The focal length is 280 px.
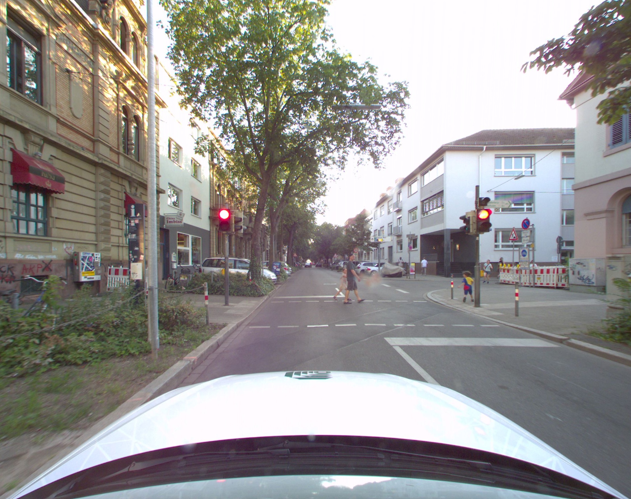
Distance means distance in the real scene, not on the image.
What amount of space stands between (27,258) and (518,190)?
99.9 ft

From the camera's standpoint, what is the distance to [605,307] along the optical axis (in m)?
6.24

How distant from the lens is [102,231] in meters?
10.8

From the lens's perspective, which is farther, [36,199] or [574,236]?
[574,236]

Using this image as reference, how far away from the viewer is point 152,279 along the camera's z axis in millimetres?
4385

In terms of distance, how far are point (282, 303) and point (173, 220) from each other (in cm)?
982

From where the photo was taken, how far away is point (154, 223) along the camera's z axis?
439cm

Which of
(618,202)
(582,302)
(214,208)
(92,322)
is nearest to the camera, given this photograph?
(92,322)

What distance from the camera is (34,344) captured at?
3660mm

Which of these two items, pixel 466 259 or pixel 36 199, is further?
pixel 466 259

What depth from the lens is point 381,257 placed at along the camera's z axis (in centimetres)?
4528

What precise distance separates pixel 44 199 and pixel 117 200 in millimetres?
3435

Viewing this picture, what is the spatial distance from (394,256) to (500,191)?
51.6 feet

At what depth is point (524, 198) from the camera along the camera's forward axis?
24356mm

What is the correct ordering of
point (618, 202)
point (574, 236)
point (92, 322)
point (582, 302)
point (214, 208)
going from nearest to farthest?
point (92, 322), point (582, 302), point (618, 202), point (574, 236), point (214, 208)

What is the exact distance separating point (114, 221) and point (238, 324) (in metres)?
8.82

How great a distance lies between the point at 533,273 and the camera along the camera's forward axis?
50.5 ft

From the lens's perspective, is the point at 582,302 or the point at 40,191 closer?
the point at 40,191

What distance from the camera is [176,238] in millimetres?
17643

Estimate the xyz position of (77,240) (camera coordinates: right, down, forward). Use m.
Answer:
(-8.49, -0.31, 9.69)

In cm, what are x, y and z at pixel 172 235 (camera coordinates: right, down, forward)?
(-887, -83, 1700)

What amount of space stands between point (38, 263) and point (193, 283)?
5009 millimetres

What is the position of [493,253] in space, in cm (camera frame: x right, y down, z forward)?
(1470, 38, 2390)
